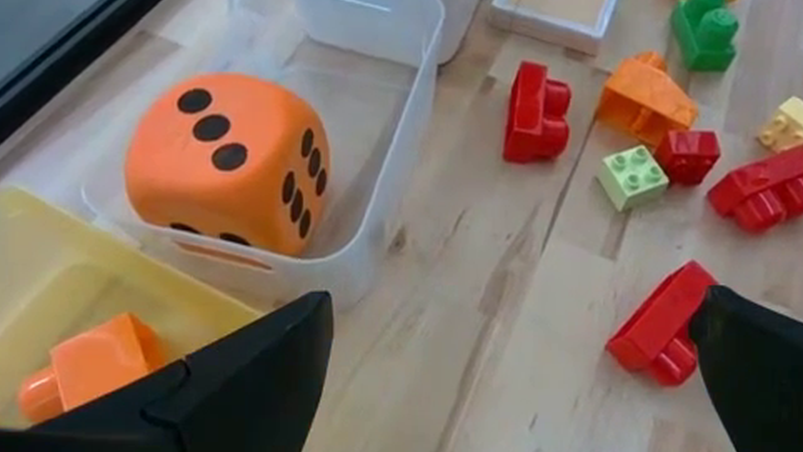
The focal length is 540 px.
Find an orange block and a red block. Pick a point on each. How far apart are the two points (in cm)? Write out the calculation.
Orange block: at (648, 109), depth ≈ 35.9 cm
Red block: at (537, 129), depth ≈ 34.5 cm
Offset across the image ≈ 7.8 cm
Depth offset = 35.9 - 34.5 = 1.4 cm
Straight-line distance = sqrt(offset across the image^2 + depth offset^2) = sqrt(7.8^2 + 1.4^2) = 7.9 cm
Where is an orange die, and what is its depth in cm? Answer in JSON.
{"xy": [227, 159], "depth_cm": 25.7}
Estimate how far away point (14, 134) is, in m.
0.364
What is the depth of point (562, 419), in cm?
28.5
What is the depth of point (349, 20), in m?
0.382
